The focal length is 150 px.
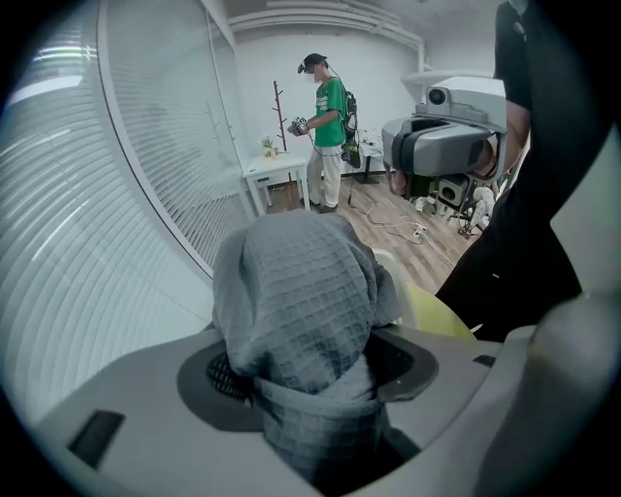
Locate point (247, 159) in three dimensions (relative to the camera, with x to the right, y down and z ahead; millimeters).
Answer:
(-700, -993, 1402)

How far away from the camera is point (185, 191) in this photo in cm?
45.9

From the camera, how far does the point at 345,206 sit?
2086 mm

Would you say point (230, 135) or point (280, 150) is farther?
point (280, 150)

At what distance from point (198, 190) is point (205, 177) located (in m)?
0.118

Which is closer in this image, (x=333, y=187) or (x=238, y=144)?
(x=238, y=144)

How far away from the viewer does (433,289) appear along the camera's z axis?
1.109 m

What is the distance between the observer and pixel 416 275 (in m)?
1.231

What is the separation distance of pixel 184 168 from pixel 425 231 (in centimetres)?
231.1

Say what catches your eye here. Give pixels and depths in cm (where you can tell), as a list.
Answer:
- grey waffle-weave cloth (296, 302)
- green shirt (330, 136): 123.6 cm

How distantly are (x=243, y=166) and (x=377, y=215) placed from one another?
1.737m

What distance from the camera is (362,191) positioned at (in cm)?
235.6

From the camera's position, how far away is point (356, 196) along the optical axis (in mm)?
2254

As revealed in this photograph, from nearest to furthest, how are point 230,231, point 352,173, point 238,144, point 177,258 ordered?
1. point 177,258
2. point 230,231
3. point 238,144
4. point 352,173

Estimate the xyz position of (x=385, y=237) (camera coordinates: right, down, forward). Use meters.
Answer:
(0.871, -0.140, 1.604)

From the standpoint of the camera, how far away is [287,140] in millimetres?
1940

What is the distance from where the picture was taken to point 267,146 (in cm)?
131.3

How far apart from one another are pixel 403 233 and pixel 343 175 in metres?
1.780
